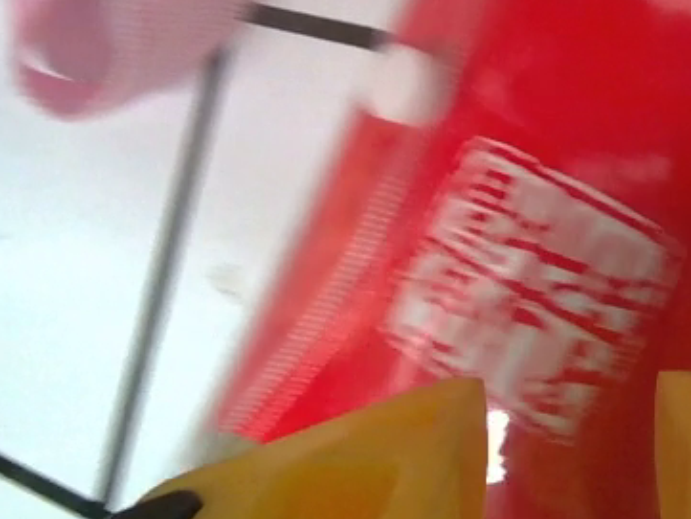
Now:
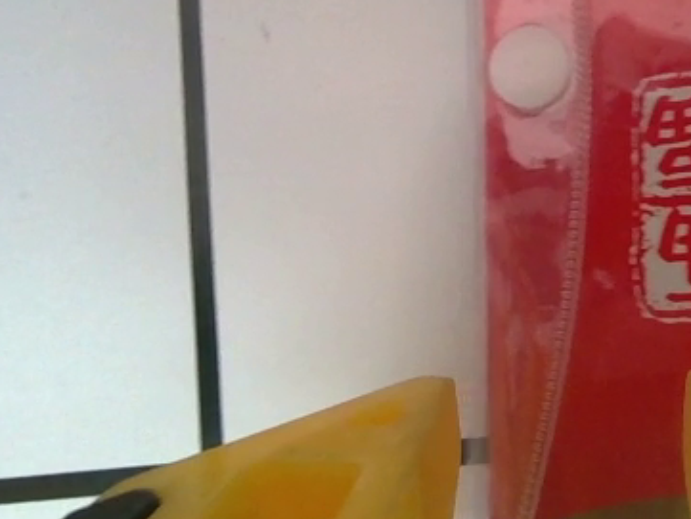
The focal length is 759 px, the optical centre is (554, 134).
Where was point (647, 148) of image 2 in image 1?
moved
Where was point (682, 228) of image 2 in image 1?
moved
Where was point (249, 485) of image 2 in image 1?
on the gripper
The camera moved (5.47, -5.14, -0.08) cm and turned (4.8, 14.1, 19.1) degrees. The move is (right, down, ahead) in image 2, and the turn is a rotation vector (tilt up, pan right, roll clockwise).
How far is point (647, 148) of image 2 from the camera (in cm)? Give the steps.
In image 1: it moved, so can't triangulate
Estimated depth ≈ 10.5 cm
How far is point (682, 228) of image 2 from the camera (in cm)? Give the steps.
In image 1: it moved, so can't triangulate
Estimated depth ≈ 10.4 cm
